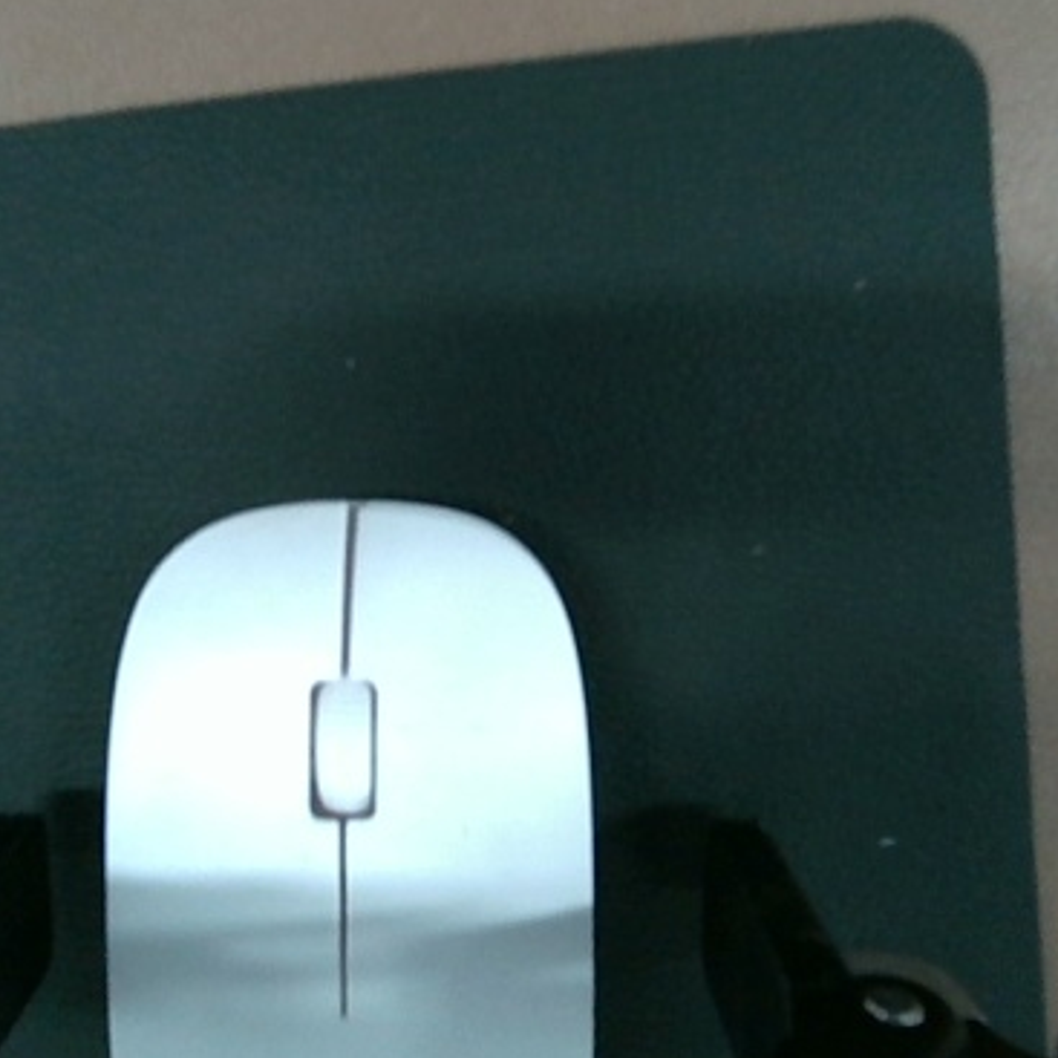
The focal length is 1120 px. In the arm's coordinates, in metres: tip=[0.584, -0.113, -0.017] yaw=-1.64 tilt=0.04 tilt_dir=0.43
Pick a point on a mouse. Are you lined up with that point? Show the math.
Mouse: at (353, 753)
Going straight down, the gripper lands at: (377, 884)
Error right in the picture ≈ 0.001 m
Error up in the picture ≈ 0.031 m
Picture right, in the arm's axes = (cos(yaw), sin(yaw)) = (cos(-1.64), sin(-1.64)) = (-0.069, -0.998)
Picture up, in the arm's axes = (-sin(yaw), cos(yaw)) = (0.998, -0.069)
Move = error right × picture right + error up × picture up = 0.001 × (-0.069, -0.998) + 0.031 × (0.998, -0.069) = (0.031, -0.003) m
Target = tip + move = (0.584, -0.113) + (0.031, -0.003) = (0.615, -0.116) m
Length of the move = √(0.031² + (-0.003)²) = 0.031 m
Lined up (within 0.02 m)? 0.031 ≥ 0.02, so no
